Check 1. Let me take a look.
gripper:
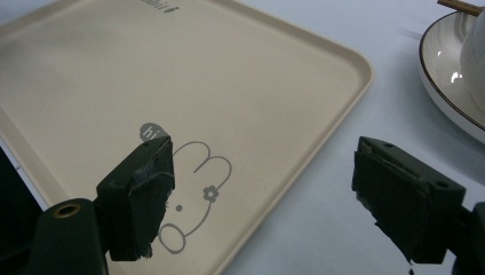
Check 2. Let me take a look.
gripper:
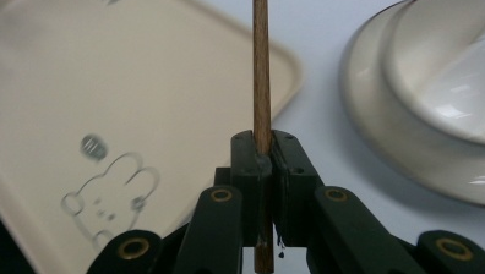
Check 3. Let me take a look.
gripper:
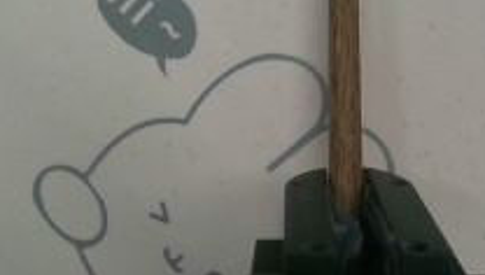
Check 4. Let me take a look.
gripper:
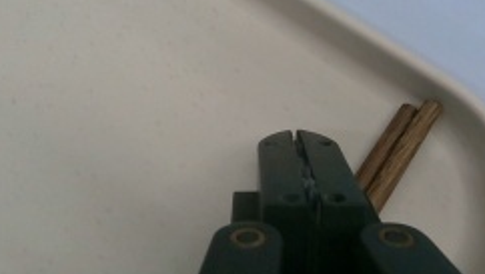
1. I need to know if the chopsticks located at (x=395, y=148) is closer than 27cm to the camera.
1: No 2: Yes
2: Yes
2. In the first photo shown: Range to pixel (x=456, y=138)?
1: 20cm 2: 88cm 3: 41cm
1: 20cm
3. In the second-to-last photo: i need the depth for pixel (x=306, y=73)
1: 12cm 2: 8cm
1: 12cm
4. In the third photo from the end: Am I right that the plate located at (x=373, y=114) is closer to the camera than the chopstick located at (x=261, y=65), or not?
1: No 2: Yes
1: No
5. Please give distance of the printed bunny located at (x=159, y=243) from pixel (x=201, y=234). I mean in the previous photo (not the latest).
1cm
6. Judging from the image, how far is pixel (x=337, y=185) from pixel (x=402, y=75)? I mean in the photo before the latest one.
4cm
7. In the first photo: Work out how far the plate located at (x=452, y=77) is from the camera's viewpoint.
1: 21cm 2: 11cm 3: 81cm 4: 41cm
1: 21cm
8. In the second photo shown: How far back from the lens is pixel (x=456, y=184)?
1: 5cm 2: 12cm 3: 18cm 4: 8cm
3: 18cm
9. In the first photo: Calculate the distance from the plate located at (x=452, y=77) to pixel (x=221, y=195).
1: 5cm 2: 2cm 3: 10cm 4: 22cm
4: 22cm
